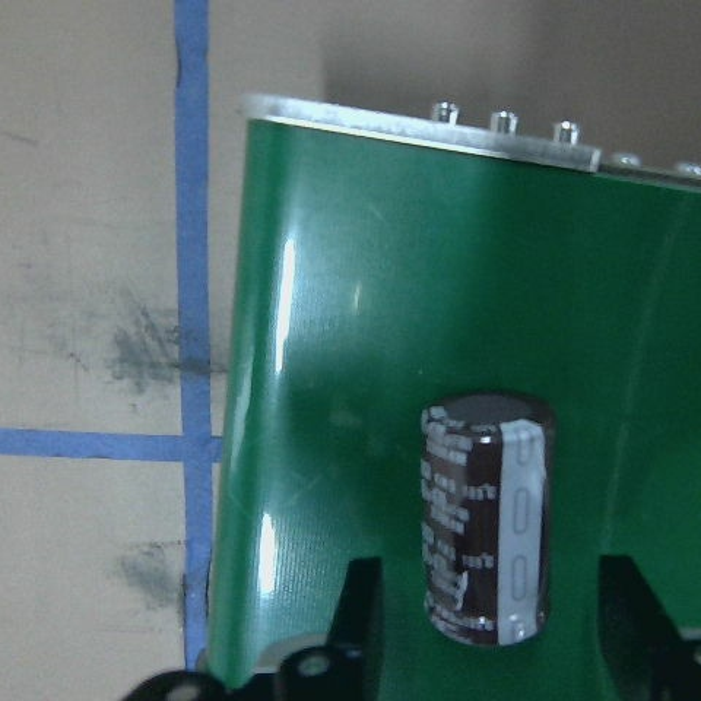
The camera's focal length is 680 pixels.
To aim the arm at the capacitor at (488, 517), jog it 0.000m left and 0.019m up.
